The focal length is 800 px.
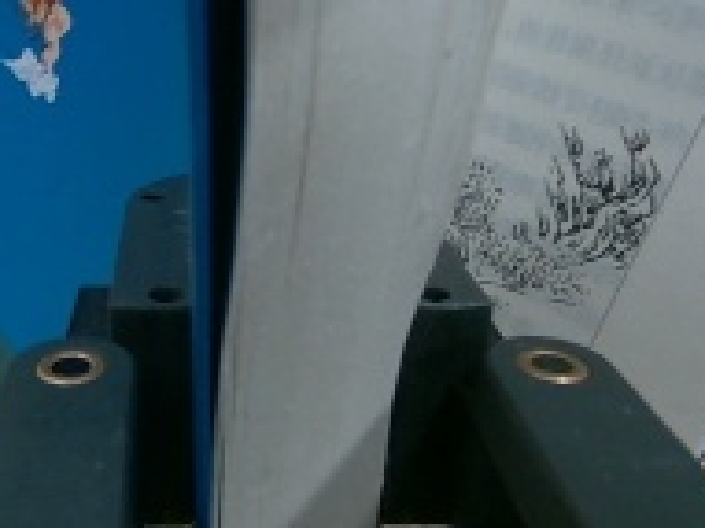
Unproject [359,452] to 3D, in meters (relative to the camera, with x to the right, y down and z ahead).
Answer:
(0.000, 0.018, 0.078)

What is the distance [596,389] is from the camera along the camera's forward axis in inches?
3.12

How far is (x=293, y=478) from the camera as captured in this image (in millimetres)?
74

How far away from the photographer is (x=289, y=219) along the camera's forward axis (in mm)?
61

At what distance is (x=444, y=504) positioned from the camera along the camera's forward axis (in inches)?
3.60

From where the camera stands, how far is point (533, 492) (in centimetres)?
7.0

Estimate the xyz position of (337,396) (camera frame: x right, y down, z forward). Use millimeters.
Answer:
(-2, 12, 73)

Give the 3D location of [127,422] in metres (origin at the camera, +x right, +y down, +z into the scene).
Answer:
(-0.019, 0.014, 0.067)

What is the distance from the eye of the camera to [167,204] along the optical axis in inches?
4.09

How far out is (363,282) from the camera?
6.9 centimetres

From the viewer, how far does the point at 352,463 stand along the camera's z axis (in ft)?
0.254

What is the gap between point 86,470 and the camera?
0.199 ft

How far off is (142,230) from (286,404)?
36mm

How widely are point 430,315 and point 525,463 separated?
1.8 centimetres
